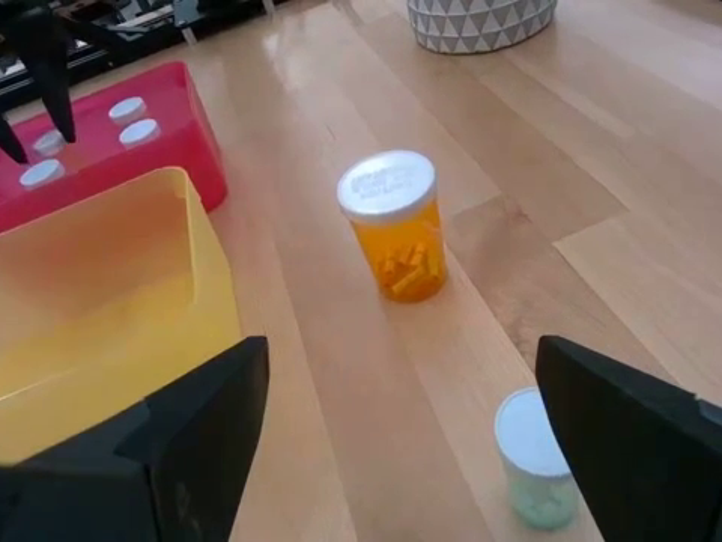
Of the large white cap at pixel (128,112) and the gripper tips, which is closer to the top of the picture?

the large white cap at pixel (128,112)

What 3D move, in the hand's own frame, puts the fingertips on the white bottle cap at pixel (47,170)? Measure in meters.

left 0.221 m, up 0.005 m, forward 0.225 m

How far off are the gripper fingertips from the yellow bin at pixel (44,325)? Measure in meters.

0.294 m

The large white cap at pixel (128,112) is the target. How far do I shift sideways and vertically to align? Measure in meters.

left 0.182 m, up 0.039 m

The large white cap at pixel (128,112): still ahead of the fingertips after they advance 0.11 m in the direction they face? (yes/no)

yes

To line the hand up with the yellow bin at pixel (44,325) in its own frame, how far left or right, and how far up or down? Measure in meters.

left 0.216 m, down 0.087 m

